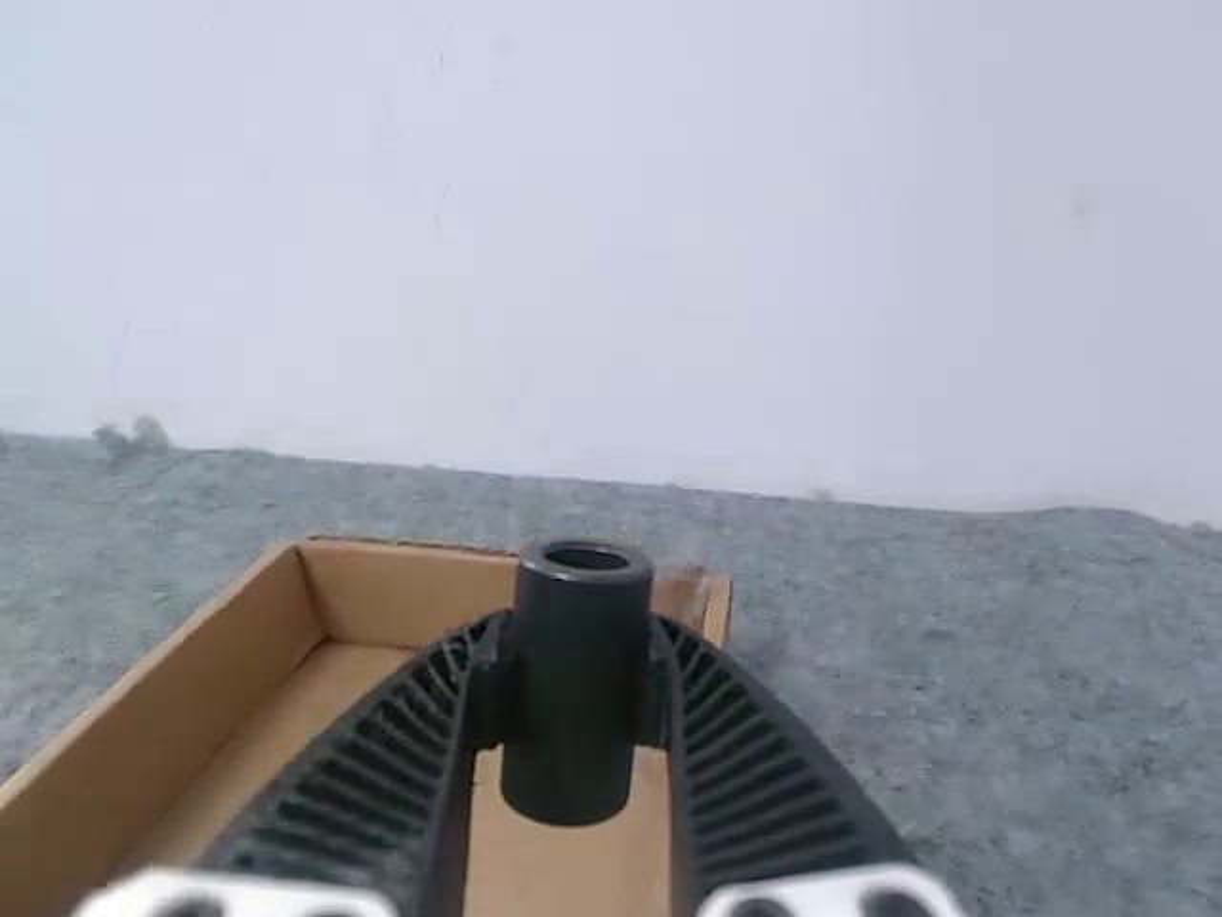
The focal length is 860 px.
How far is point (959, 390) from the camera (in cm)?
43.7
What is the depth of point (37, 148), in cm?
42.4
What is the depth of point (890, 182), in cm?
39.0
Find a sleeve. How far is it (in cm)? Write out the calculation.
Location: (577, 734)
Edge pixels: (506, 682), (650, 682)
Span in pixels = 650 - 506 = 144 px
True span ≈ 2.0 cm
Depth = focal length · true span / span in pixels = 860 · 2.0 / 144 = 11.9 cm
